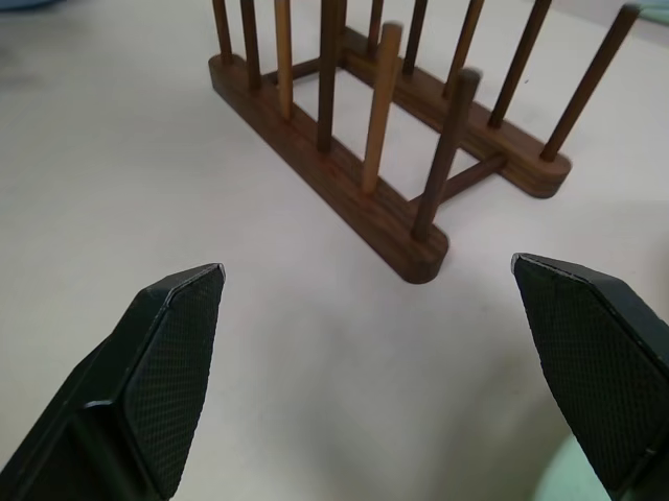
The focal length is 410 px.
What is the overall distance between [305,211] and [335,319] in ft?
0.22

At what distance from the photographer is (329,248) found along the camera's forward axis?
203mm

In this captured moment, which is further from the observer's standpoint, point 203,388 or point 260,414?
point 260,414

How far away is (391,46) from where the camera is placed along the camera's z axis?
14.4 cm

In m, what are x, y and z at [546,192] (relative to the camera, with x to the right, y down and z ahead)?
(0.120, -0.032, 0.227)

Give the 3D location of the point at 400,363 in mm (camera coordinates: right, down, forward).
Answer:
(29, 46, 166)

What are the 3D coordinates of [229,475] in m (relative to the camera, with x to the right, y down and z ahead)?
(-0.034, 0.076, 0.138)

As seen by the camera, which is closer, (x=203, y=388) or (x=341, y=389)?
(x=203, y=388)

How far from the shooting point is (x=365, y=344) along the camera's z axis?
0.561 feet

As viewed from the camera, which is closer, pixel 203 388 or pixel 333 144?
pixel 203 388

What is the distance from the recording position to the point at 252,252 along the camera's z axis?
0.654 ft

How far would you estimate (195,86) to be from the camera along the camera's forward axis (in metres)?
0.29

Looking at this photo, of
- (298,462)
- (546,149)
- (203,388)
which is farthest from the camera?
(546,149)

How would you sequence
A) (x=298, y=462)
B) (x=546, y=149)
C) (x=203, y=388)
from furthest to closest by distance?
1. (x=546, y=149)
2. (x=298, y=462)
3. (x=203, y=388)

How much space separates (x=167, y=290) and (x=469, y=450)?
123mm

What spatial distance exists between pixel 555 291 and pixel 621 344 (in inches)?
0.79

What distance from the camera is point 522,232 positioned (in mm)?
212

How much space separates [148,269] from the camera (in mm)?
188

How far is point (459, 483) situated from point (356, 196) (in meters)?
0.13

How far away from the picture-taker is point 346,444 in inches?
5.75

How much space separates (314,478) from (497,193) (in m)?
0.17

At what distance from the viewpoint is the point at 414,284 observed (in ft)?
0.63

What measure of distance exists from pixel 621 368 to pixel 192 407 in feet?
0.24
